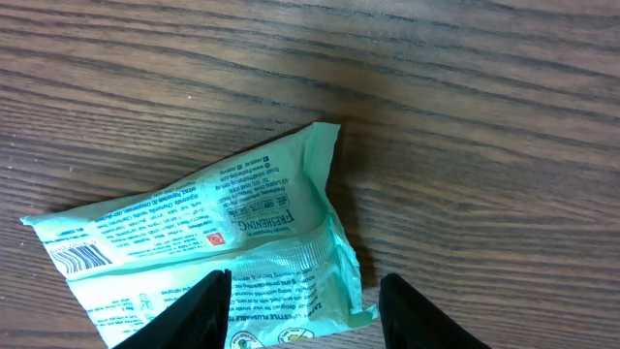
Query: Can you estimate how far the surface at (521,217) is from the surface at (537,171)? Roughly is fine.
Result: 2 centimeters
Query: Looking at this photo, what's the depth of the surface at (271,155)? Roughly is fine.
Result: 11 centimeters
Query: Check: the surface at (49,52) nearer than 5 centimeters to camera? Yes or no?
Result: no
